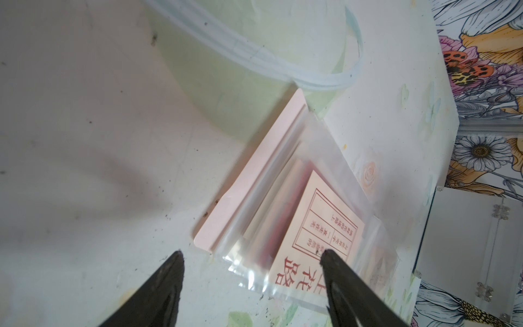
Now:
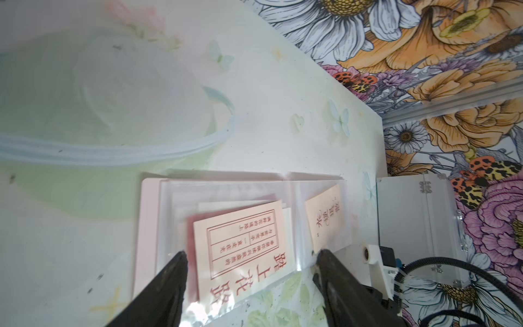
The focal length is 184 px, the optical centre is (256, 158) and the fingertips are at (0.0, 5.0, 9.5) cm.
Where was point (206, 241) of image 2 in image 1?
[309, 201]
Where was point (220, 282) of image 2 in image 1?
[295, 258]
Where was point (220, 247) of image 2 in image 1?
[313, 219]
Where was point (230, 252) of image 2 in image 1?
[315, 233]
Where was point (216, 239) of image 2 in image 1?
[315, 208]
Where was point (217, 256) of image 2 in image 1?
[307, 226]
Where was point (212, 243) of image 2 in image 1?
[311, 209]
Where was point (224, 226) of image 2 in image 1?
[325, 202]
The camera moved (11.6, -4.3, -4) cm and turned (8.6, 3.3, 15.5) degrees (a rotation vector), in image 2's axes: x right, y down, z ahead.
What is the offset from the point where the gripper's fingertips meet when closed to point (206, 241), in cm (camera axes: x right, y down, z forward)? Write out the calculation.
Same point in image 1: (309, 201)
Lens distortion: small
Corrected for the turn = (309, 201) rotated by (-8.6, -3.3, -15.5) degrees = (313, 215)
Shift in x = 313 − 206 = 107 px
Pixels from centre = 313 − 256 = 57 px
Depth = (focal length × move right − pixels from centre × move ahead) ÷ shift = (184 × 11.6 − 57 × (-4)) ÷ 107 = (2134.4 − (-228)) ÷ 107 = 2362.4 ÷ 107 = 22.1 cm
Right of the camera ≈ -6.0 cm
Down from the camera ≈ 9.4 cm
Offset = (right, down, depth) − fingertips = (-6.0, 9.4, 22.1) − (0.0, 5.0, 9.5) = (-6.0, 4.4, 12.6) cm
If I closed now, would that point be between the fingertips? no
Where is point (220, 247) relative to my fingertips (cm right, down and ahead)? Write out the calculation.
Same point in image 1: (313, 219)
Lens distortion: small
Corrected for the turn = (313, 219) rotated by (-8.6, -3.3, -15.5) degrees = (323, 232)
Shift in x = 323 − 220 = 103 px
Pixels from centre = 323 − 256 = 67 px
Depth = (focal length × move right − pixels from centre × move ahead) ÷ shift = (184 × 11.6 − 67 × (-4)) ÷ 103 = (2134.4 − (-268)) ÷ 103 = 2402.4 ÷ 103 = 23.3 cm
Right of the camera ≈ -4.5 cm
Down from the camera ≈ 10.5 cm
Offset = (right, down, depth) − fingertips = (-4.5, 10.5, 23.3) − (0.0, 5.0, 9.5) = (-4.5, 5.5, 13.8) cm
If I closed now, would that point be between the fingertips? no
